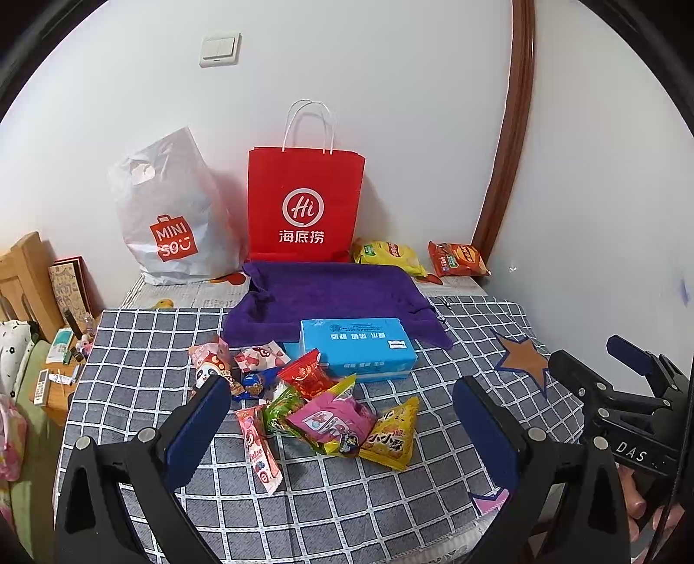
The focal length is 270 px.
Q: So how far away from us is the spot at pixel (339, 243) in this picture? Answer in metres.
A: 0.580
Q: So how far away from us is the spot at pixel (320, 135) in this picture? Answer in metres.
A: 0.530
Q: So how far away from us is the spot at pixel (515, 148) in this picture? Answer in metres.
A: 0.571
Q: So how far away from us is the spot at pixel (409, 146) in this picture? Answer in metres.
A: 0.586
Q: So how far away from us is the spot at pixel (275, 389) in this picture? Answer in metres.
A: 0.327
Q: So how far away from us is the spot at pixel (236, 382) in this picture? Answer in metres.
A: 0.315
